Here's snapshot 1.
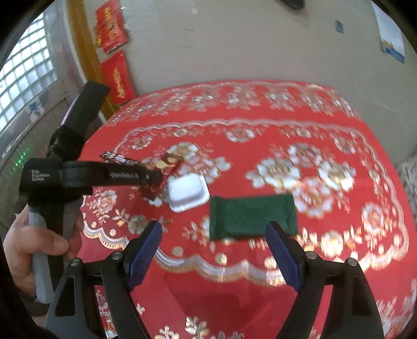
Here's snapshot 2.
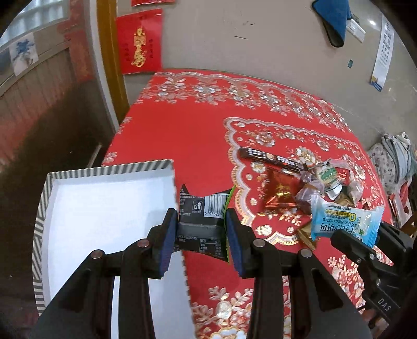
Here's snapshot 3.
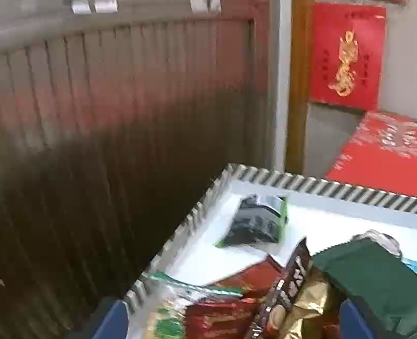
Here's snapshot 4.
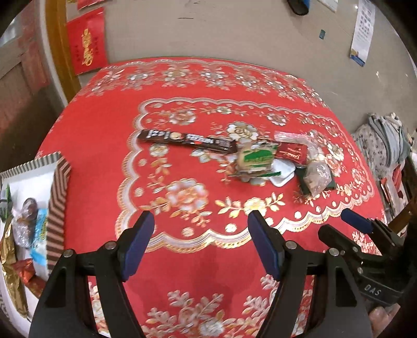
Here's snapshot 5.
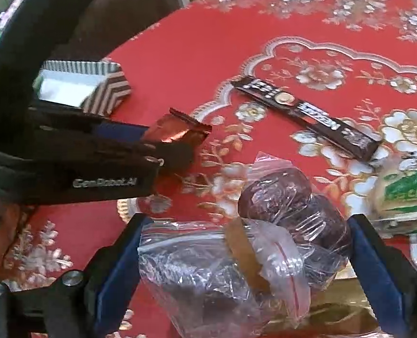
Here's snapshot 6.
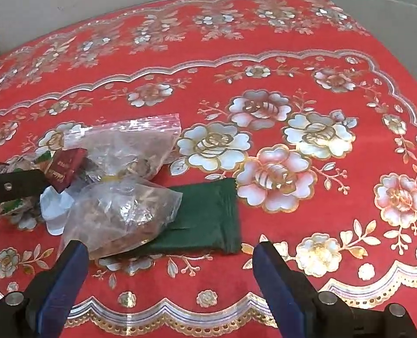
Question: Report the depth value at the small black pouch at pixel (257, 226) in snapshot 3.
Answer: 27.0 centimeters

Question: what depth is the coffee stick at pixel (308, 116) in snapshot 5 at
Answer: 22.7 centimeters

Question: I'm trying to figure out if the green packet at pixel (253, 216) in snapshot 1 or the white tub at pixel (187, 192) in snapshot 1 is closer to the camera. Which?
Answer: The green packet

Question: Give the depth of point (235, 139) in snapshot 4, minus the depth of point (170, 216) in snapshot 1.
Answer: 6.7 centimeters

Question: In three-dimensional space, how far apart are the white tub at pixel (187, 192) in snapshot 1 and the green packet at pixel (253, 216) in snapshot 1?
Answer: 8.0 centimeters

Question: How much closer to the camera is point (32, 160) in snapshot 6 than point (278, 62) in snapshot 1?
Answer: 18.4 centimeters

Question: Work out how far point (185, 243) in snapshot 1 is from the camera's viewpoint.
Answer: 16.6 centimeters

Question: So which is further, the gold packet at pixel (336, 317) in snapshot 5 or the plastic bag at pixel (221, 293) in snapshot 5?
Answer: The gold packet

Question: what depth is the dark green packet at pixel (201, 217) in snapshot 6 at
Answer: 17.0 centimeters

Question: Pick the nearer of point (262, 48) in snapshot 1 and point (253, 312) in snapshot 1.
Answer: Point (253, 312) in snapshot 1

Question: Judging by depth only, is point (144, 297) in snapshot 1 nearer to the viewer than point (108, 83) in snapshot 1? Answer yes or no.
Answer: Yes

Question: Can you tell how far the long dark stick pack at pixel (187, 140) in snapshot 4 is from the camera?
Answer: 23.0 centimeters

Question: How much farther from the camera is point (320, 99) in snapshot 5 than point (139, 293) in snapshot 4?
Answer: 12.6 centimeters

